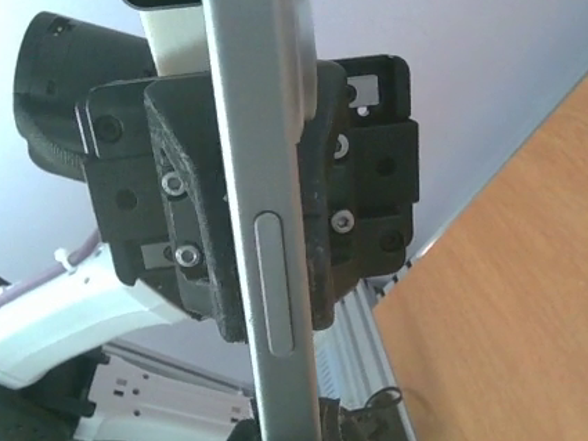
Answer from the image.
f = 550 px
(1) Pick the nearer of the point at (495,64) and the point at (35,353).
Solution: point at (35,353)
(2) Looking at this photo, is the point at (3,336) or the point at (72,371) farther from where the picture was taken?
Solution: point at (72,371)
(3) What's the z-distance of the point at (428,179) from the camera (centimeters)?
Solution: 74.1
(4) From the viewpoint of this shot, is the point at (469,79) under 30cm away?
Solution: no
(5) Q: distance between the point at (469,79) and the point at (72,371) (centimeters)?
Solution: 54.4
(6) camera to the point at (61,288) distance pls
I need it in centimeters.
Solution: 33.7
